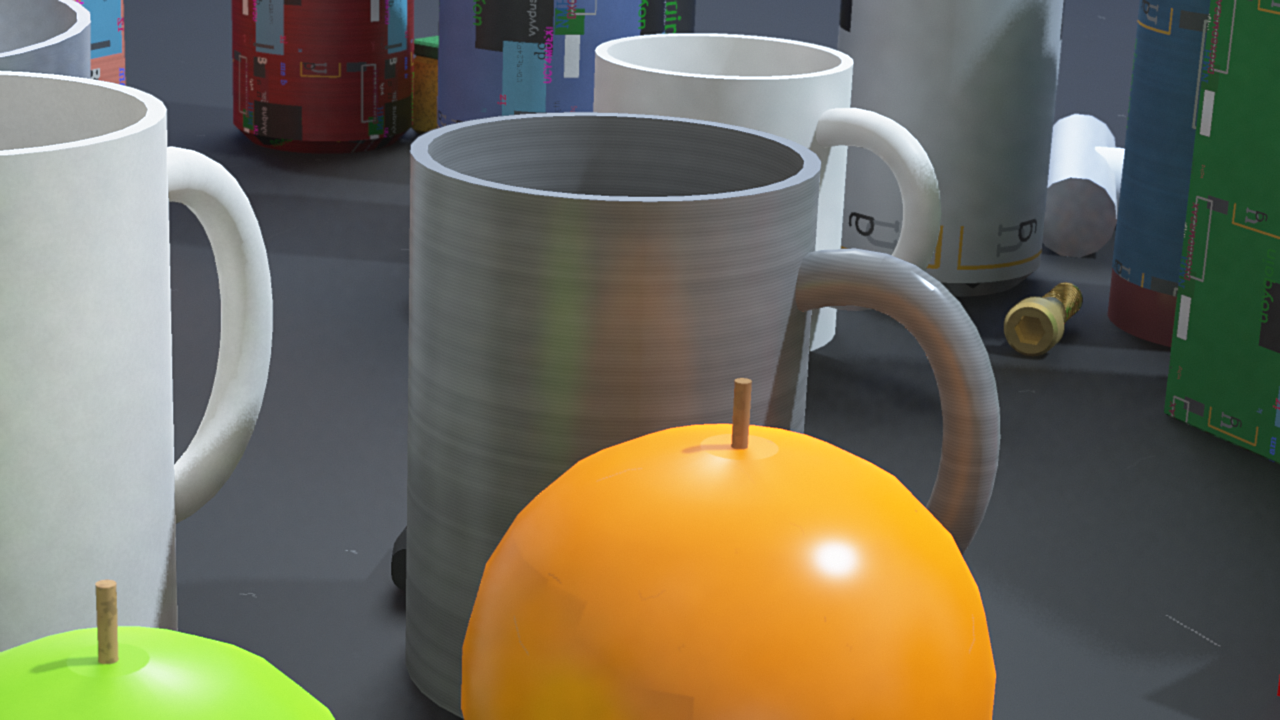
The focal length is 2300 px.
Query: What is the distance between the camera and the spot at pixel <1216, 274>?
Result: 57.4 centimeters
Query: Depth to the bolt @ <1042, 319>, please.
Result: 63.8 centimeters
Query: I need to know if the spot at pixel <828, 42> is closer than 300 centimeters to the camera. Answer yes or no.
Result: Yes
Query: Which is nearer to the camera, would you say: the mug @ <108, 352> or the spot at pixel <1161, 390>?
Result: The mug @ <108, 352>
